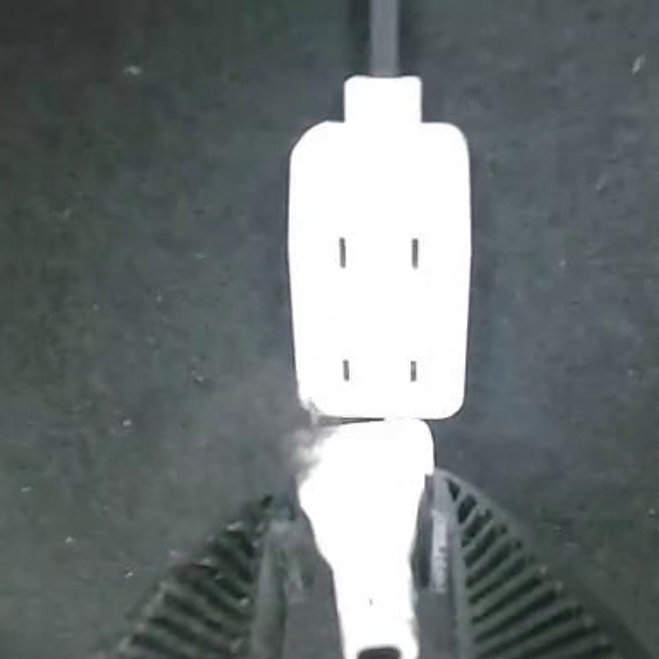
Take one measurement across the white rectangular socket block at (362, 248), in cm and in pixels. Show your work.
True size: about 3.0 cm
Edges: (288, 248), (469, 248)
Apparent size = 469 - 288 = 181 px
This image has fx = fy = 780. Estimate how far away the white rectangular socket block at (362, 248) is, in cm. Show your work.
Depth = focal length * true size / apparent size = 780 * 3.0 / 181 = 12.9 cm
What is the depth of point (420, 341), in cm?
13.5
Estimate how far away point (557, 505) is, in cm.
17.1
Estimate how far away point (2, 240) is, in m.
0.145
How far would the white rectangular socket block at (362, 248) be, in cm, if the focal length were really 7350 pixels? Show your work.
Depth = focal length * true size / apparent size = 7350 * 3.0 / 181 = 121.8 cm
